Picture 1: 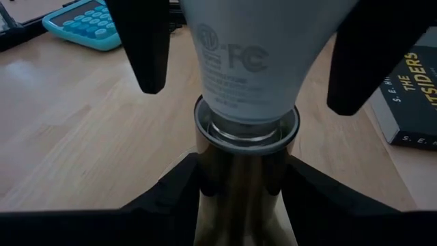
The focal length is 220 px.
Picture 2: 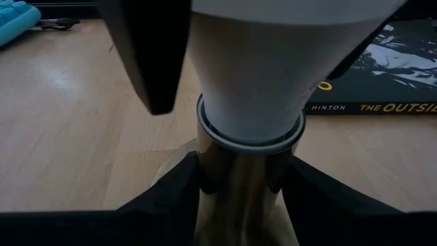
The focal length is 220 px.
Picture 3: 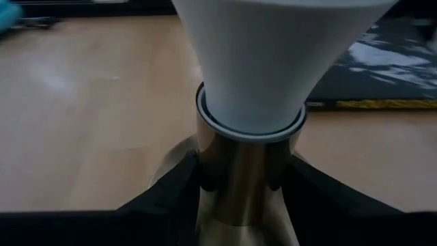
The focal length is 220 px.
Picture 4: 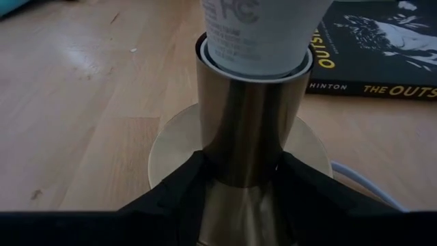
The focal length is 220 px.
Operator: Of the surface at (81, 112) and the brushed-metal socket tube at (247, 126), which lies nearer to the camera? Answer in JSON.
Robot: {"estimate": "brushed-metal socket tube at (247, 126)"}
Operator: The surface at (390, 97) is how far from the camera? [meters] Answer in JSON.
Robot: {"estimate_m": 0.178}
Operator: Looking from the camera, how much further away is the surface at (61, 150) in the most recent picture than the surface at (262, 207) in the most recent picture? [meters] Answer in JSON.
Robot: {"estimate_m": 0.040}
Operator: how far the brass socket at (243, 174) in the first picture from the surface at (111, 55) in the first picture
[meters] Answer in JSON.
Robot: {"estimate_m": 0.324}
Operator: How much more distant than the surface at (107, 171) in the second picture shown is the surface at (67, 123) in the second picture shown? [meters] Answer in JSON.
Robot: {"estimate_m": 0.031}
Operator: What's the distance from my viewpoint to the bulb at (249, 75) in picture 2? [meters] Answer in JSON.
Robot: {"estimate_m": 0.051}
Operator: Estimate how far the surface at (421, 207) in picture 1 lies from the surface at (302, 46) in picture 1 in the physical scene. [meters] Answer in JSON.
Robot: {"estimate_m": 0.167}
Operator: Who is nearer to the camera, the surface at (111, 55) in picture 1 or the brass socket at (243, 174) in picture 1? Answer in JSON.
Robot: {"estimate": "brass socket at (243, 174) in picture 1"}
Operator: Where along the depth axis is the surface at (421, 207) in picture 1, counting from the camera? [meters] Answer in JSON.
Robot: {"estimate_m": 0.147}
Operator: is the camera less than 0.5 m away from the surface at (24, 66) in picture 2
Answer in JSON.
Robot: {"estimate": true}
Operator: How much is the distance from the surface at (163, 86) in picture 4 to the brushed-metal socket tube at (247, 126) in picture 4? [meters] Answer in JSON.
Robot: {"estimate_m": 0.133}
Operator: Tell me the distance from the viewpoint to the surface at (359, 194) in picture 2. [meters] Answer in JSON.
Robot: {"estimate_m": 0.066}
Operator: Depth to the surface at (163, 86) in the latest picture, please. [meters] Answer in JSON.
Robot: {"estimate_m": 0.190}
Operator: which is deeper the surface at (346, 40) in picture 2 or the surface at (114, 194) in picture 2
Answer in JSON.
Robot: {"estimate": "surface at (114, 194) in picture 2"}
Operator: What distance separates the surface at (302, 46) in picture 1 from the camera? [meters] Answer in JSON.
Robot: {"estimate_m": 0.052}
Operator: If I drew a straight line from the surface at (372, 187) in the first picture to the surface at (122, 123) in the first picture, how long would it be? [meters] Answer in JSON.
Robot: {"estimate_m": 0.217}
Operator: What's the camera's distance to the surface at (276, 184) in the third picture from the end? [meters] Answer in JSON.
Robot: {"estimate_m": 0.088}
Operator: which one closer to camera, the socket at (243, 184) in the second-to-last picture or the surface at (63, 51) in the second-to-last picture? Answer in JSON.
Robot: {"estimate": "socket at (243, 184) in the second-to-last picture"}
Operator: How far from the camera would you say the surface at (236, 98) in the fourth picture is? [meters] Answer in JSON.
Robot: {"estimate_m": 0.067}
